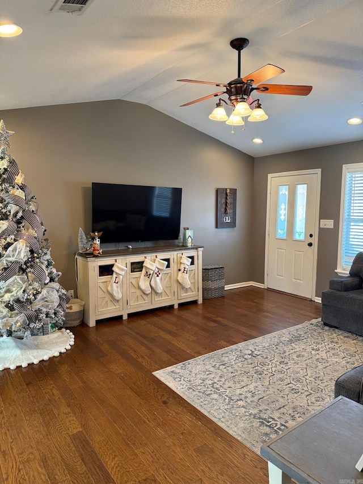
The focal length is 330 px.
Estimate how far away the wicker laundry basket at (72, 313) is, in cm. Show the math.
Endpoints: (76, 298), (72, 327)
Actual size ≈ 35.7 cm
Size in the image = √((76 − 72)² + (327 − 298)²) = 29 px
Distance from the camera = focal length × actual size / size in the image = 330 × 35.7 / 29 = 406.2 cm
